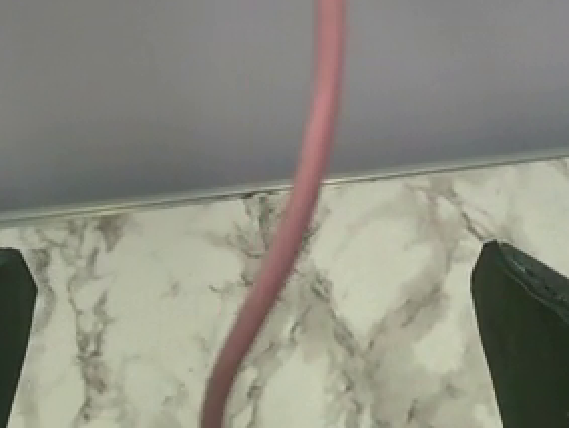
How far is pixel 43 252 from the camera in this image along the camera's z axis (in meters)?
0.590

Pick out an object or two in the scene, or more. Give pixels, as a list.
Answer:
- cable [324,95]

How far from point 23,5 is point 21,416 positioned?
0.282 m

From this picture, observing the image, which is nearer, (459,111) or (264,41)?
(264,41)

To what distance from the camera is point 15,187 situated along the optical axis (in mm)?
663

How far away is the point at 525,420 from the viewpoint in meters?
0.118

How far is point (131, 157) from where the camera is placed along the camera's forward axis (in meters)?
0.648

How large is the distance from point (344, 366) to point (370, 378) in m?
0.018

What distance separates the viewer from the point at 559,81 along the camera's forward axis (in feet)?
2.090

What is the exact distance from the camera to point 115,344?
0.521 m

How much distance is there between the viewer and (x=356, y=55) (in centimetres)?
60.3

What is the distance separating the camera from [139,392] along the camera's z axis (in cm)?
49.1

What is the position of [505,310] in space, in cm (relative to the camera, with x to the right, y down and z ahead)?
(3.5, 1.5, 12.5)

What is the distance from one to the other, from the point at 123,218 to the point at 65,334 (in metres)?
0.115

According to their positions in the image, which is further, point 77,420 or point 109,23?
point 109,23

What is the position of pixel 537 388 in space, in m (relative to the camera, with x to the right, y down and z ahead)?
(0.035, 0.024, 0.111)

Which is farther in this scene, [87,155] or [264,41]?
[87,155]

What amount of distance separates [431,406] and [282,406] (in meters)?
0.087
